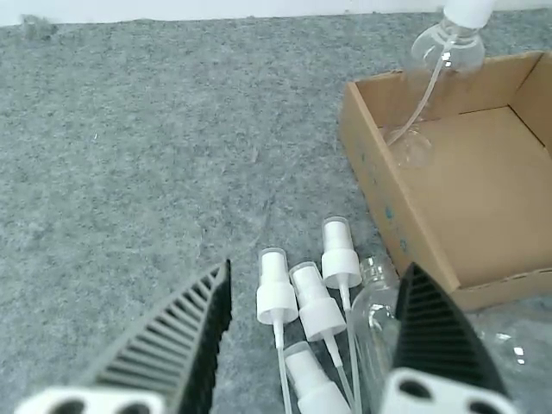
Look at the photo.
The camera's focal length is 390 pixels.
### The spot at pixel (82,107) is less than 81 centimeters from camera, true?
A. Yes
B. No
A

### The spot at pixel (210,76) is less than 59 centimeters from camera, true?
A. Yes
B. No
A

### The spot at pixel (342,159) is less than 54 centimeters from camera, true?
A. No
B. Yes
B

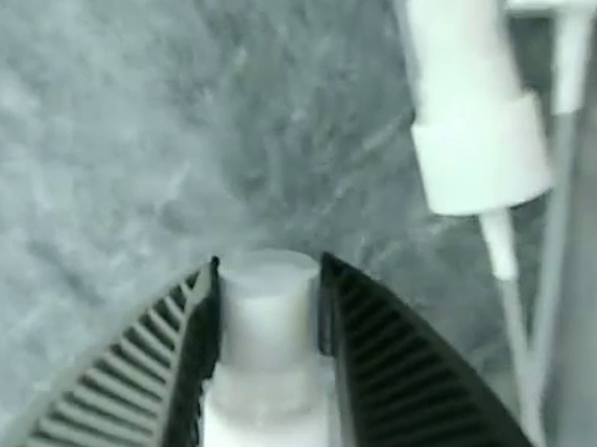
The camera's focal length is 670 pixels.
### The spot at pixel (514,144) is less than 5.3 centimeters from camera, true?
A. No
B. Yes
A

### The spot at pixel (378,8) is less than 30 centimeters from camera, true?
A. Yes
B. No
A

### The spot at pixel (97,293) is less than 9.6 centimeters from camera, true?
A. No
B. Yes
A

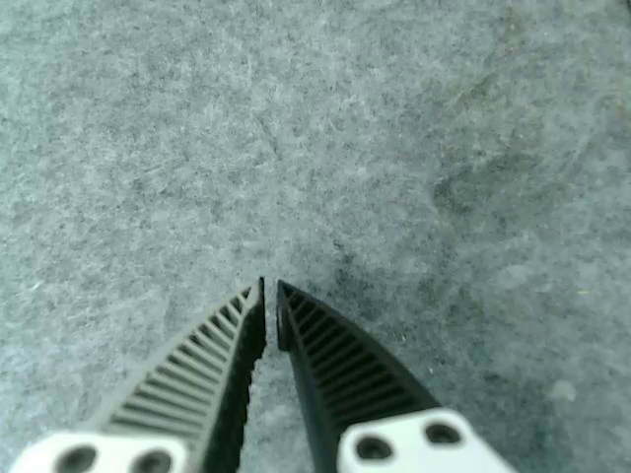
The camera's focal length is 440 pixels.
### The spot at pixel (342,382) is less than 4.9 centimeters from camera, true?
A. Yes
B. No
B

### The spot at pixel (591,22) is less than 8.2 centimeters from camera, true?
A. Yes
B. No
B

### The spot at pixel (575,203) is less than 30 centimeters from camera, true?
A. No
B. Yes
B

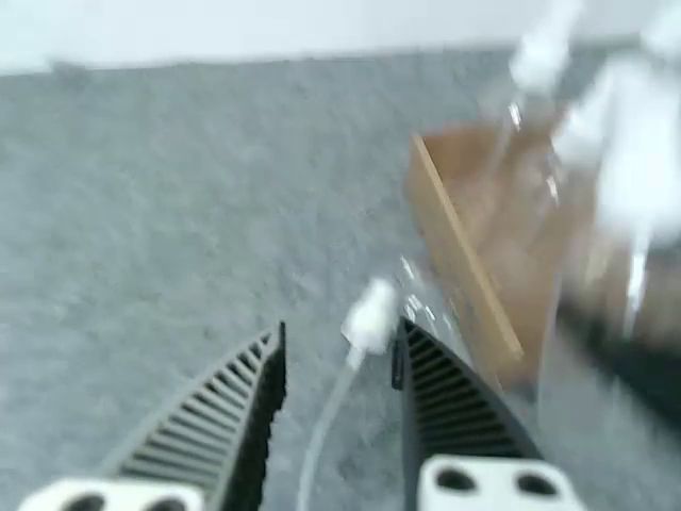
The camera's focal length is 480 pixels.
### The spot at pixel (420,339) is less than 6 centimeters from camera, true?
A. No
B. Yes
A

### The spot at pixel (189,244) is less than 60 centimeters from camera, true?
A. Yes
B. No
A

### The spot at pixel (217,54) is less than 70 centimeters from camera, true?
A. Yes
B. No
A

